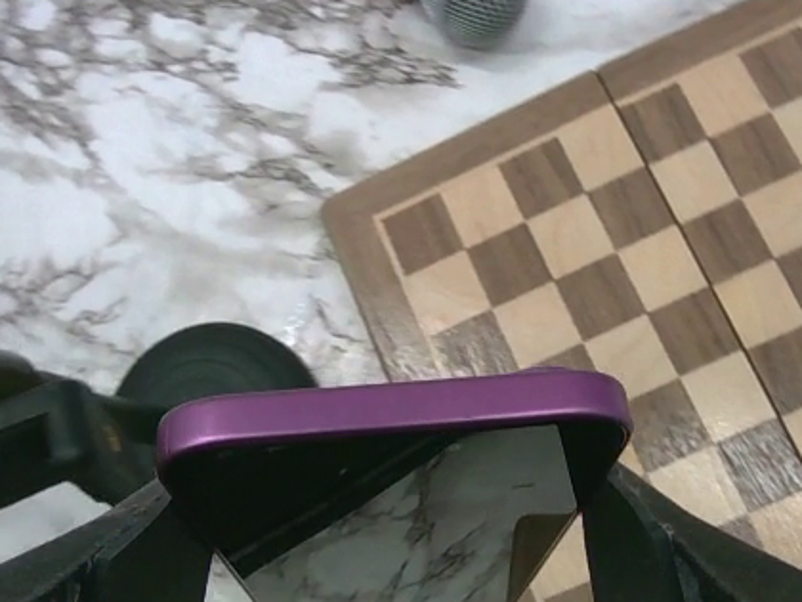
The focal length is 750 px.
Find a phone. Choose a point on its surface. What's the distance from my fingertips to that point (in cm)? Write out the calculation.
Where the fingertips would meet: at (402, 476), depth: about 14.9 cm
Phone: at (392, 505), depth: about 12.6 cm
Ahead = object depth - fingertip depth = 12.6 - 14.9 = -2.3 cm
Right of the fingertips: about -0.1 cm
Down from the fingertips: about 0.2 cm
Distance = sqrt(ahead^2 + right^2 + down^2) = sqrt((-2.3)^2 + (-0.1)^2 + 0.2^2) = 2.3 cm
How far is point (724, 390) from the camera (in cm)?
31.1
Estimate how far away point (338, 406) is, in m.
0.101
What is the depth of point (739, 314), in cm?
31.5
